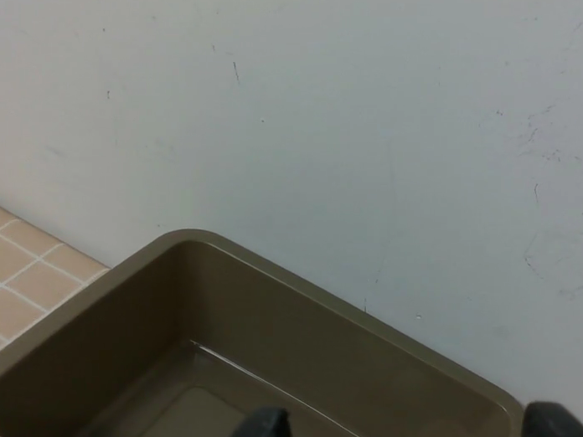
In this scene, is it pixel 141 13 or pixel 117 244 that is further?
pixel 117 244

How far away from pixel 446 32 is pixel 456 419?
268 mm

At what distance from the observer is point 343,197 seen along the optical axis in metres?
0.51

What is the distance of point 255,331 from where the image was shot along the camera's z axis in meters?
0.59

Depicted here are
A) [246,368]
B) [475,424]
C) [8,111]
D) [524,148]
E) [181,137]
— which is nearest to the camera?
[524,148]

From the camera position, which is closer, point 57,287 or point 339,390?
point 339,390

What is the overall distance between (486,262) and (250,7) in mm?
215

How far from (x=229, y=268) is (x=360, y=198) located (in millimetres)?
127

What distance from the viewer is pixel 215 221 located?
23.10 inches

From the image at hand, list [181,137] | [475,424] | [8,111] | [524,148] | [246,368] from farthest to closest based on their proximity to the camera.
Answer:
[8,111] > [246,368] > [181,137] > [475,424] > [524,148]

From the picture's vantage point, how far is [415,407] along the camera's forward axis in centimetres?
53.6

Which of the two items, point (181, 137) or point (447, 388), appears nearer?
point (447, 388)

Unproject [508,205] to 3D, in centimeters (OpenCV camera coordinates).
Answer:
(13.0, -0.8, 44.7)

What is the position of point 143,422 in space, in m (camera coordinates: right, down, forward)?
(-0.105, 0.147, 0.556)

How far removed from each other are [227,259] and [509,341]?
0.21 meters

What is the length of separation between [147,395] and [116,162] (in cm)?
18.0

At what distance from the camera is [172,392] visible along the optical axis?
0.58m

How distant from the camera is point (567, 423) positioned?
101 millimetres

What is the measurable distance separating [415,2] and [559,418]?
349 mm

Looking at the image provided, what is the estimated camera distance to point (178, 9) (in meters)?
0.51

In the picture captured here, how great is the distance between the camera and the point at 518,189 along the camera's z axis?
0.44 m

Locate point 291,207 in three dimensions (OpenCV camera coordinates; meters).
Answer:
(0.000, -0.008, 0.539)

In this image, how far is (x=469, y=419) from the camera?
51.6cm
